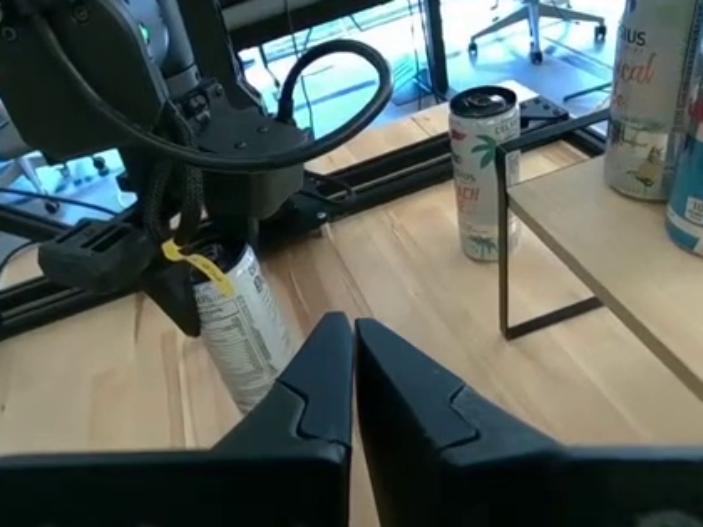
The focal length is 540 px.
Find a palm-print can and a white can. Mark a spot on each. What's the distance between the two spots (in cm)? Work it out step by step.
Palm-print can: pixel (486, 114), depth: about 43.5 cm
White can: pixel (243, 328), depth: about 35.1 cm
Difference across the image: about 24.3 cm
Depth difference = 43.5 - 35.1 = 8.4 cm
Distance = sqrt(difference across the image^2 + depth difference^2) = sqrt(24.3^2 + 8.4^2) = 25.7 cm
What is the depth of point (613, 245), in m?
0.30
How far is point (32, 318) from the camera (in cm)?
60.7
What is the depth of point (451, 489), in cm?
5.5
